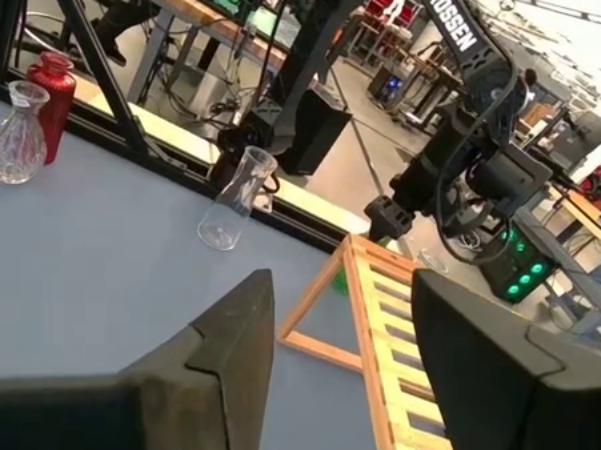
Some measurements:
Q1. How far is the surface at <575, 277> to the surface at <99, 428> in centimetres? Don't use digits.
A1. Three hundred forty-four centimetres

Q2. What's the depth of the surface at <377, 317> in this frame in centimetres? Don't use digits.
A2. Thirty-six centimetres

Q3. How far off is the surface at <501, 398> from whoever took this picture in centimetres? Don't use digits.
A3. Seven centimetres

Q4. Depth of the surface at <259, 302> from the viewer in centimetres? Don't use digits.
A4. Eight centimetres

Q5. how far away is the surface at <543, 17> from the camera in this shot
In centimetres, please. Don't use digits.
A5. Four hundred forty-eight centimetres

